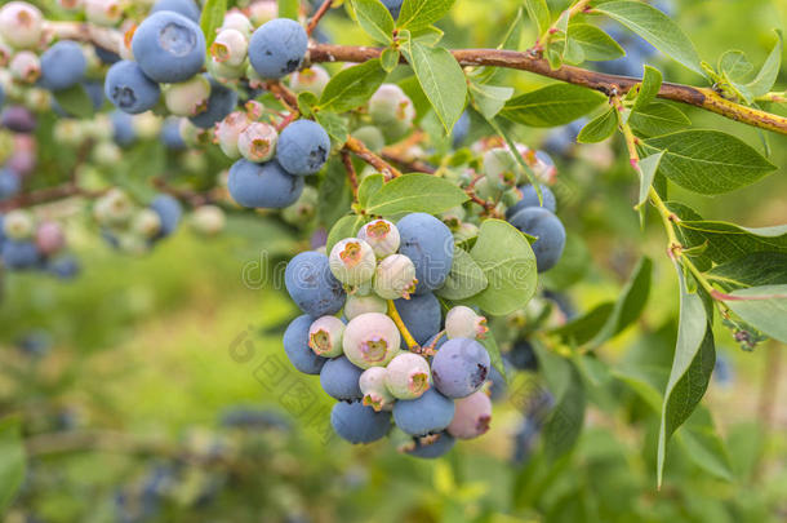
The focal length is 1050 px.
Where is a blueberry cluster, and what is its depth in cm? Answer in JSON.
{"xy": [390, 337], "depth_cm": 24.2}
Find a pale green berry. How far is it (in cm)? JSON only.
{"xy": [352, 261], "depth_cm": 24.1}
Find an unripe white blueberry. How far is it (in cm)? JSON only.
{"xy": [370, 340], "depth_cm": 24.0}
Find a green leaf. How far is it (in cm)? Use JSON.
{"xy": [685, 368], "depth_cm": 22.0}
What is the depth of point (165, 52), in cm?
28.1
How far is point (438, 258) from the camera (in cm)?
24.4
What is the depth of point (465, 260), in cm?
25.3
